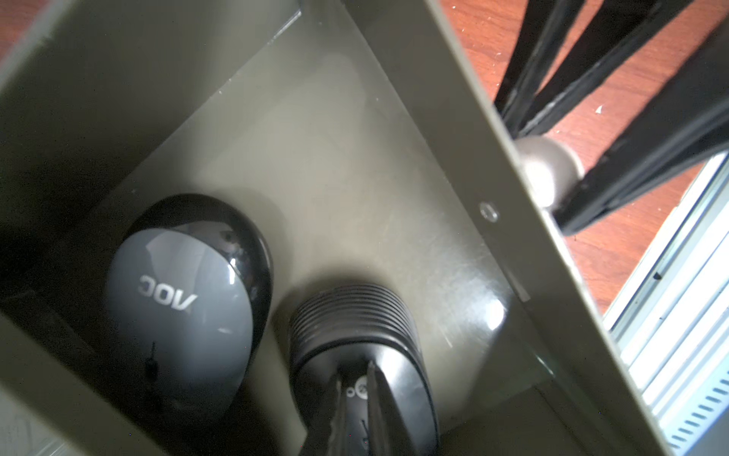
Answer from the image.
offset to the white logo @ (163,293), gripper frame: 7.1 centimetres to the left, 2.9 centimetres up and 1.1 centimetres forward
